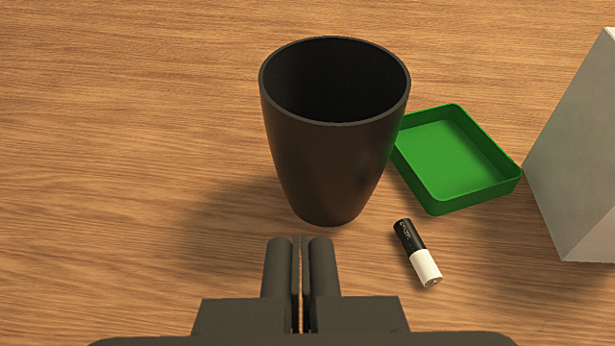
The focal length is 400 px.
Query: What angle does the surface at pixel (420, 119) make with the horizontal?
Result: 89 degrees
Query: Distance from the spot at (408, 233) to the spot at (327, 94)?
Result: 12.0 centimeters
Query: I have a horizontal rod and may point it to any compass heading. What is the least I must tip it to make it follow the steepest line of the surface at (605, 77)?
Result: 90 degrees
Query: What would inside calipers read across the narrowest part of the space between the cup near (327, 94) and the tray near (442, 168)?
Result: 3.1 centimeters
